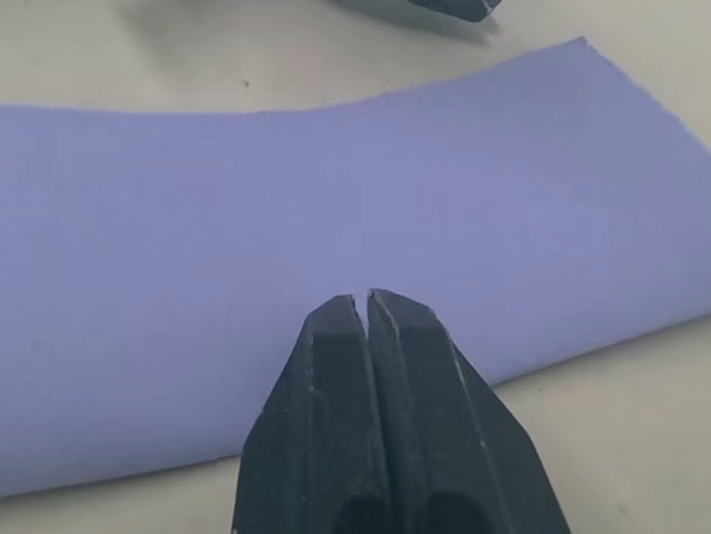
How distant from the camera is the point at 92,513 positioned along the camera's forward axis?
0.275 feet

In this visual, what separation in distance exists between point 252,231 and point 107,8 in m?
0.089

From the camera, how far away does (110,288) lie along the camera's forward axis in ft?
0.316

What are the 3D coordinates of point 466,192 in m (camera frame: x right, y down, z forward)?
(0.022, -0.015, 0.120)

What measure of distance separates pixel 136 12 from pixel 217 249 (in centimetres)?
8.6

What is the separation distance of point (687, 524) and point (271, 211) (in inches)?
3.39

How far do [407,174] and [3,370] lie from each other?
8.1cm

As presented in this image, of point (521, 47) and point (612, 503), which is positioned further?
point (521, 47)

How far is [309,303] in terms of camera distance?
100 mm

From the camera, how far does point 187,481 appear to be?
8.7cm

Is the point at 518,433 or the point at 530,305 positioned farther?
the point at 530,305

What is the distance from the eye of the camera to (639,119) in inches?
5.19

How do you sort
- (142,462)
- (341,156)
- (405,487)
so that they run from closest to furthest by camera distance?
1. (405,487)
2. (142,462)
3. (341,156)

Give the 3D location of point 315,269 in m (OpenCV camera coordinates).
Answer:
(-0.007, 0.000, 0.105)

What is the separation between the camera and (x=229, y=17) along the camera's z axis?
0.153 meters

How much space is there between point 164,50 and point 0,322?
8.3 cm

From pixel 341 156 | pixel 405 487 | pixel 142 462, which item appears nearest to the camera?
pixel 405 487

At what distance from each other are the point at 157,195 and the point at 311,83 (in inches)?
1.97

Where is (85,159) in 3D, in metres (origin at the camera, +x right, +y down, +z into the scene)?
(-0.053, -0.021, 0.112)

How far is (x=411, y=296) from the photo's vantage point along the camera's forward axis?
105mm

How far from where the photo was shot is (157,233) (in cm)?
10.4

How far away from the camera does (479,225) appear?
0.378 ft
